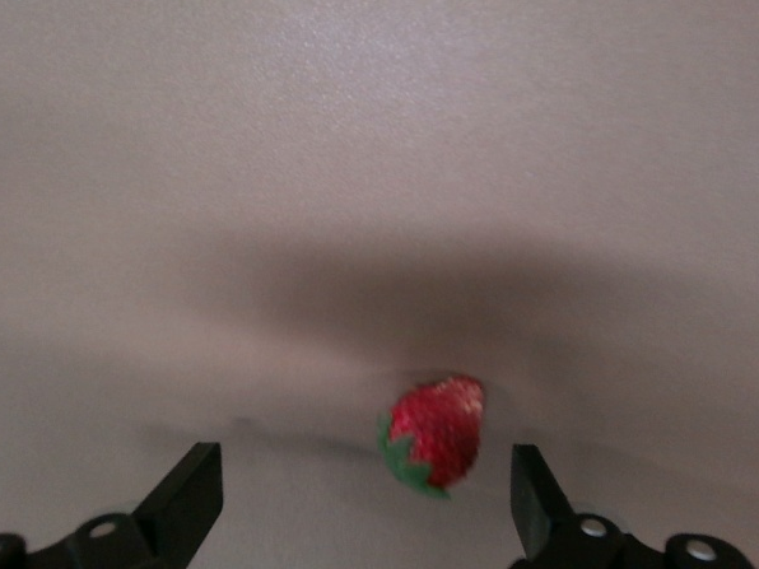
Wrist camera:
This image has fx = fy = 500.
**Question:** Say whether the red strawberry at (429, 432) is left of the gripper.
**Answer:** No

